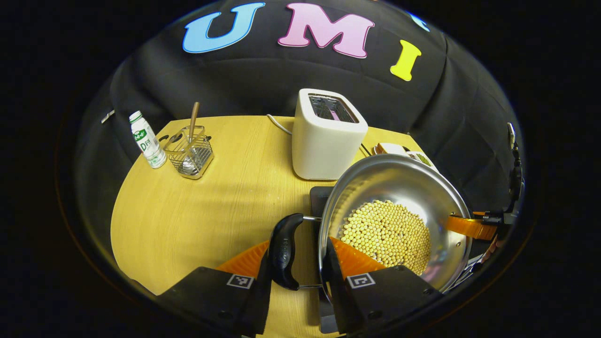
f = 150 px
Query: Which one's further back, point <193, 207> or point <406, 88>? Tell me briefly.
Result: Of point <193, 207> and point <406, 88>, the one with the larger depth is point <406, 88>.
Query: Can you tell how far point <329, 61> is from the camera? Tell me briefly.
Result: The z-distance from the camera to point <329, 61> is 43.6 centimetres.
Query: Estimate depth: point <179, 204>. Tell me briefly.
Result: From the viewpoint of this photo, point <179, 204> is 25.3 centimetres away.
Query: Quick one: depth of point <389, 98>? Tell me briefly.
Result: The distance from the camera to point <389, 98> is 58.3 centimetres.
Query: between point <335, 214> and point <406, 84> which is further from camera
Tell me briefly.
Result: When point <335, 214> and point <406, 84> are compared by camera distance, the farther is point <406, 84>.
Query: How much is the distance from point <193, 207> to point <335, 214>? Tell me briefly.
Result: The estimated distance from point <335, 214> to point <193, 207> is 29.0 centimetres.
